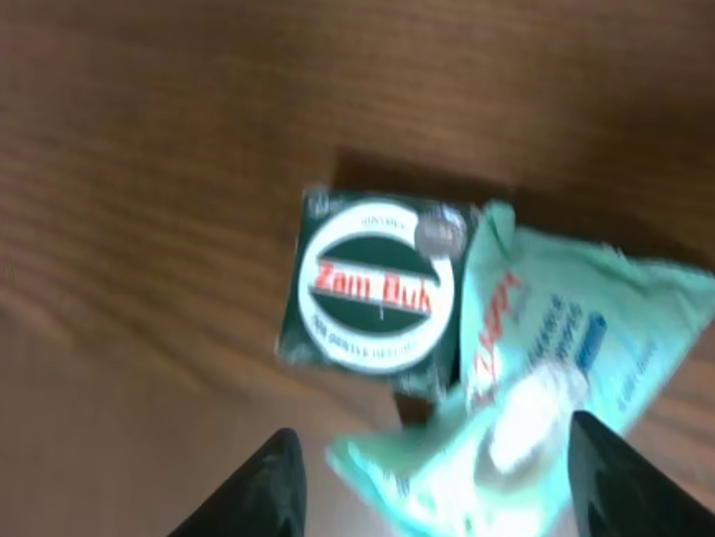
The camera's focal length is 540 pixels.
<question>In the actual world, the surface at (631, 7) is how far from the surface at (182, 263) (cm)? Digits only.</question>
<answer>20.2</answer>
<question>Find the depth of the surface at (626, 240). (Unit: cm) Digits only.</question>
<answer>17.2</answer>
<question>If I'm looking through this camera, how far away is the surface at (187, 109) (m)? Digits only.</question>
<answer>0.243</answer>
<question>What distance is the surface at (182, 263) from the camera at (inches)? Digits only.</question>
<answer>9.5</answer>
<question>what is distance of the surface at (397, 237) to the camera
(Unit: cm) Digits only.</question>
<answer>17.7</answer>
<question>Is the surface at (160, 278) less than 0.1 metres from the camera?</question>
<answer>Nope.</answer>
